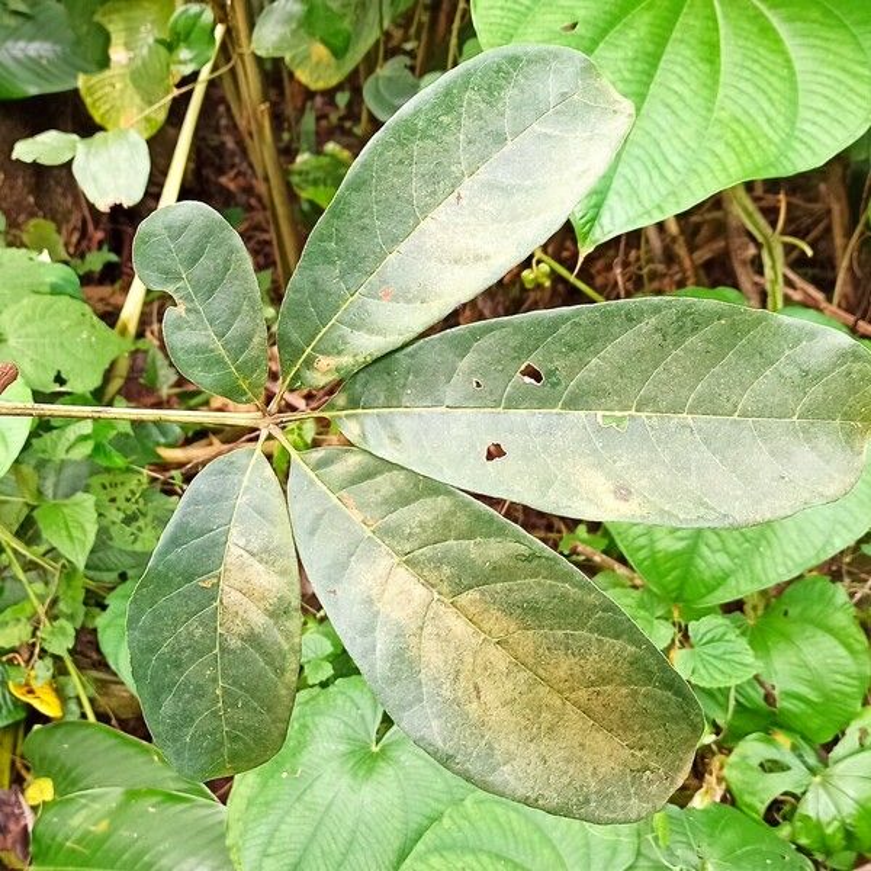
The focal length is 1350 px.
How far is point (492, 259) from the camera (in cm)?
36.7
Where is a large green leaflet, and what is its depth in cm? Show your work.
Position in the image: (489, 645)
Endpoints: (293, 475), (668, 793)
Span in the image = √((668 - 293)² + (793 - 475)²) = 492 px
Real span ≈ 13.2 cm
Distance from the camera = focal length · real span / span in the image = 1350 · 13.2 / 492 = 36.2 cm
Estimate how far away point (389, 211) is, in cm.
37.6
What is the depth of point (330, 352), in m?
0.392
